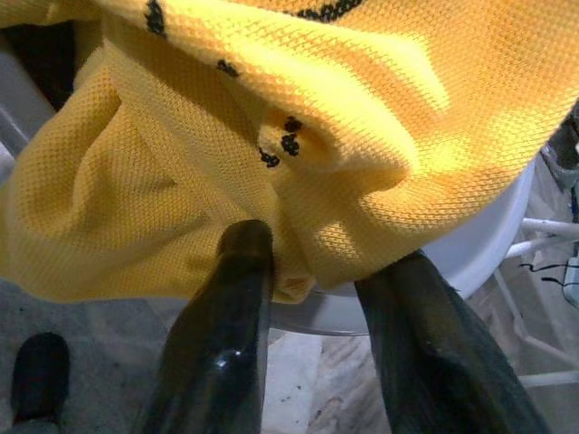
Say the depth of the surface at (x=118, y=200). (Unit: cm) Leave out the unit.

9.9

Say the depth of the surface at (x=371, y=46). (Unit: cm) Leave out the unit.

6.1

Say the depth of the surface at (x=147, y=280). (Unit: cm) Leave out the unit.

11.7

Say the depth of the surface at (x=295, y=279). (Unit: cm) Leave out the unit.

10.0

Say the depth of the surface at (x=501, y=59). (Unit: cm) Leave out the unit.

6.5

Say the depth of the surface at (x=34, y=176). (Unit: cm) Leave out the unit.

8.9

